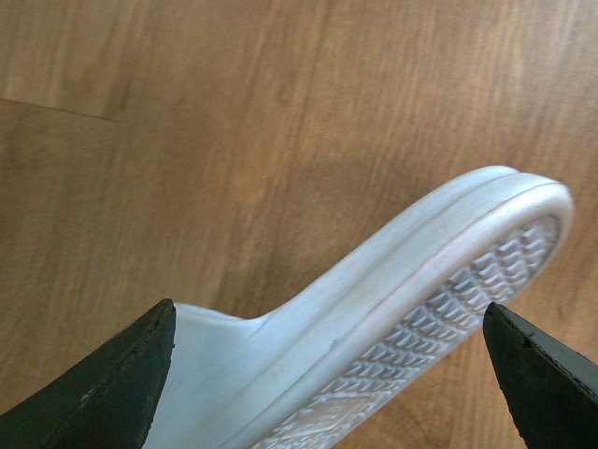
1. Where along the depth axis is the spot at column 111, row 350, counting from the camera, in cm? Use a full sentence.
In camera coordinates, the spot at column 111, row 350 has a depth of 7.6 centimetres.
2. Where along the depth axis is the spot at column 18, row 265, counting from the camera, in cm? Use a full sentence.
In camera coordinates, the spot at column 18, row 265 has a depth of 21.2 centimetres.
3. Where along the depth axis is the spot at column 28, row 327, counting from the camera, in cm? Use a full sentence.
In camera coordinates, the spot at column 28, row 327 has a depth of 20.8 centimetres.
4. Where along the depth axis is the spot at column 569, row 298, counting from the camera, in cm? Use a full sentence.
In camera coordinates, the spot at column 569, row 298 has a depth of 17.7 centimetres.
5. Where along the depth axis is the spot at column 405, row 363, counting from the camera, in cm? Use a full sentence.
In camera coordinates, the spot at column 405, row 363 has a depth of 14.4 centimetres.
